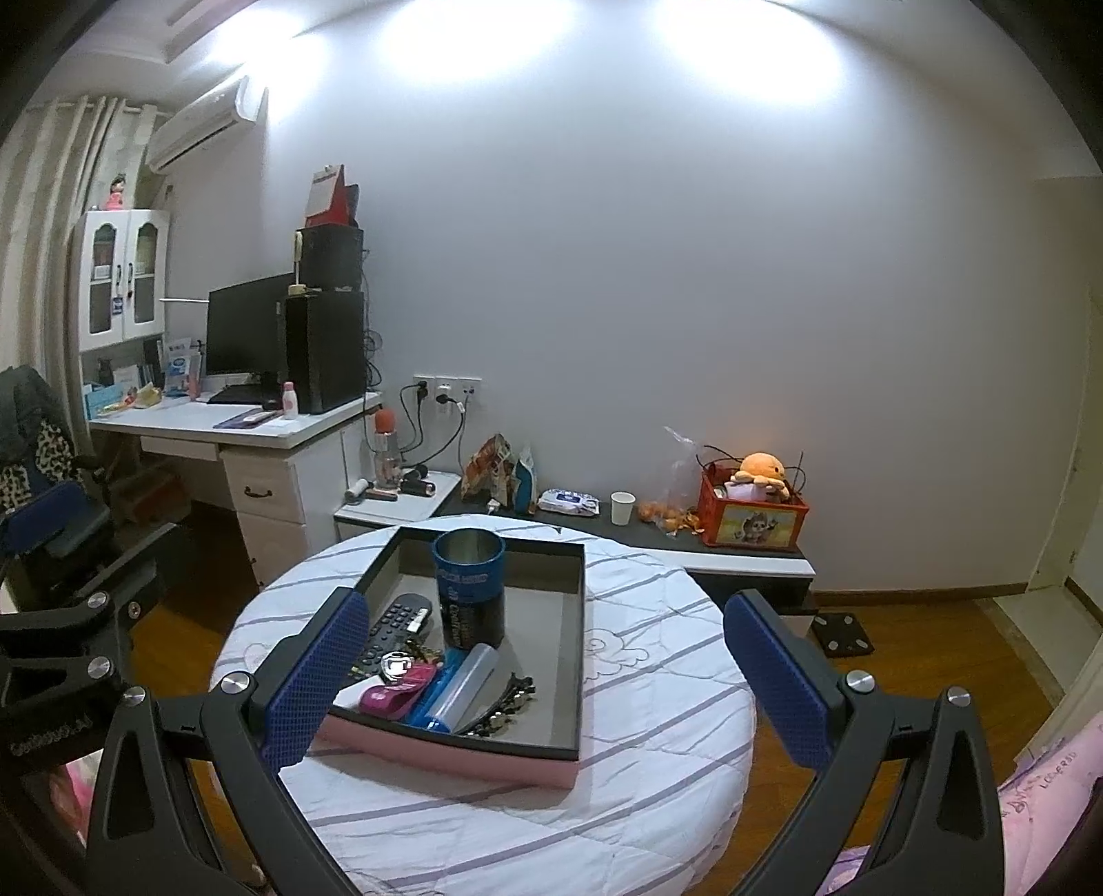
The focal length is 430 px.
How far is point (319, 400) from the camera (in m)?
1.16
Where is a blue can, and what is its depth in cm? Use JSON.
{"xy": [484, 583], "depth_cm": 37.1}
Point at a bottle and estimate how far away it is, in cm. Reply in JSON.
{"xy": [289, 387], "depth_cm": 108.6}
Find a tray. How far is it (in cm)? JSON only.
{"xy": [534, 748], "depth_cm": 25.1}
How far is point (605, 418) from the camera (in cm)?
138.0
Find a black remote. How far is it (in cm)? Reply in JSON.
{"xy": [407, 617], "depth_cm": 41.8}
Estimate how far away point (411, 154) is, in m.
1.14
